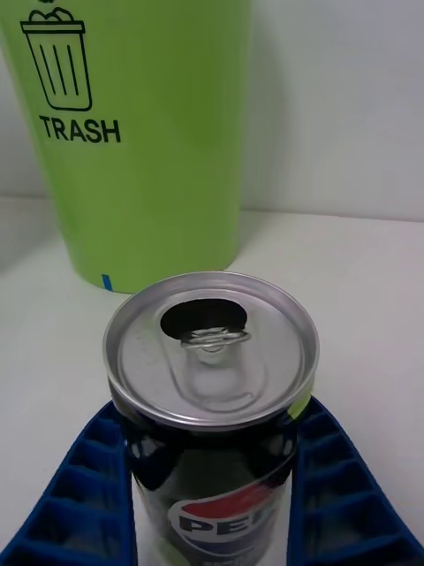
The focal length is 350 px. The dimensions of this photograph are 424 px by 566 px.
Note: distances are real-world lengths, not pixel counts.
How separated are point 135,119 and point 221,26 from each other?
0.212 feet

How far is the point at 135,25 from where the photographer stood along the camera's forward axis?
0.161 metres

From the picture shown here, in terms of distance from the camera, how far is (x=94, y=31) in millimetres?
161

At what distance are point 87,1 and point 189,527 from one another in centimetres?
21.0

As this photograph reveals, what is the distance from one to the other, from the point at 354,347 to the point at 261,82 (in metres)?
0.234

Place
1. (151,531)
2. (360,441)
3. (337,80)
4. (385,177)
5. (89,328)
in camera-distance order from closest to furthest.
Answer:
(151,531)
(360,441)
(89,328)
(337,80)
(385,177)

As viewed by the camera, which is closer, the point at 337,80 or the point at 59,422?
the point at 59,422

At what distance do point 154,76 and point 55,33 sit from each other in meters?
0.049

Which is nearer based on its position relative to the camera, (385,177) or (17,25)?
(17,25)

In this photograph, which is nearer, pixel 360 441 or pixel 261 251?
pixel 360 441

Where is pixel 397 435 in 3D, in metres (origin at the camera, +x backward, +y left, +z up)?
(-0.171, -0.094, -0.074)

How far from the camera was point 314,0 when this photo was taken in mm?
260

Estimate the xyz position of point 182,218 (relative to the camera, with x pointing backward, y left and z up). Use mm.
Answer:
(-232, 17, 44)

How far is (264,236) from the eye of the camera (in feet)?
1.088

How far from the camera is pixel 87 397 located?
0.628 feet

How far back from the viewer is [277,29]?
0.897 feet

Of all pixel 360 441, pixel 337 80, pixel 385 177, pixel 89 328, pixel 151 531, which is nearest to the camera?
pixel 151 531

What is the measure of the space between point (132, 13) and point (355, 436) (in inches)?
8.97

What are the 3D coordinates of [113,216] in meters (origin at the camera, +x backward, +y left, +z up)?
(-0.223, 0.061, 0.045)

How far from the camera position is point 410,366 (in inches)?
8.07

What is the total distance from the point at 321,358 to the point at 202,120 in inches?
6.21

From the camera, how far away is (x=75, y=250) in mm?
260

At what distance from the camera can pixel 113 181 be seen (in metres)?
0.208
